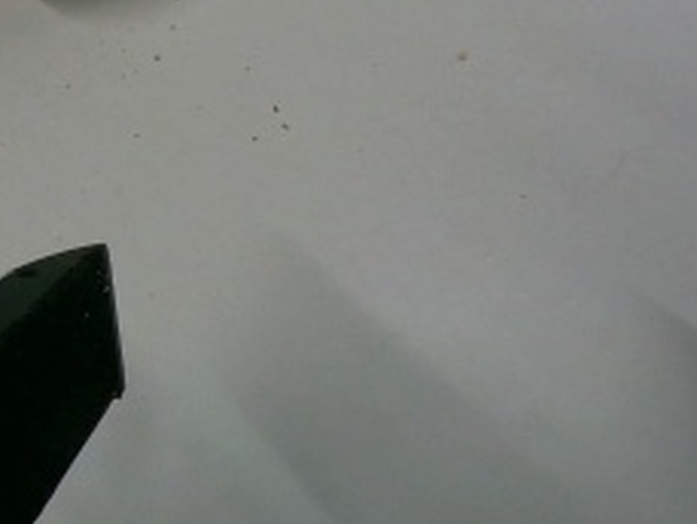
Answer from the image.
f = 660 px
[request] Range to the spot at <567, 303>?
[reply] 11.5 centimetres
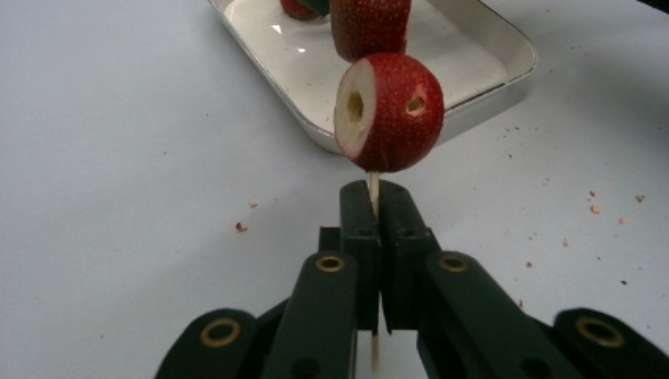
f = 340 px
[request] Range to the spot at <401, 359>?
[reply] 11.2 centimetres
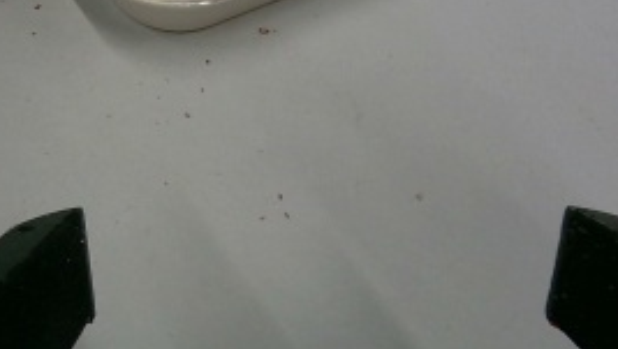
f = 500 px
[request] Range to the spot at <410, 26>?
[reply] 19.7 centimetres
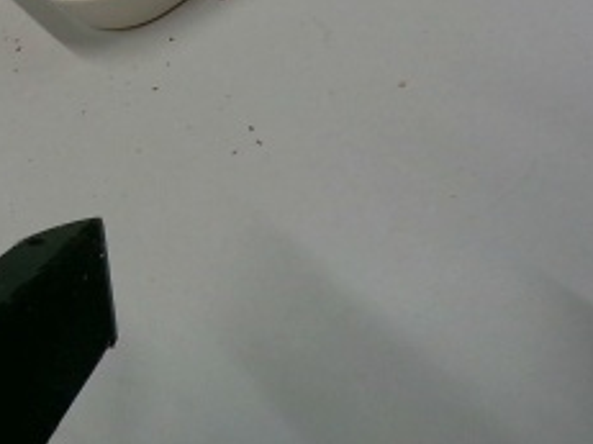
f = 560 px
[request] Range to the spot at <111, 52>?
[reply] 19.2 centimetres
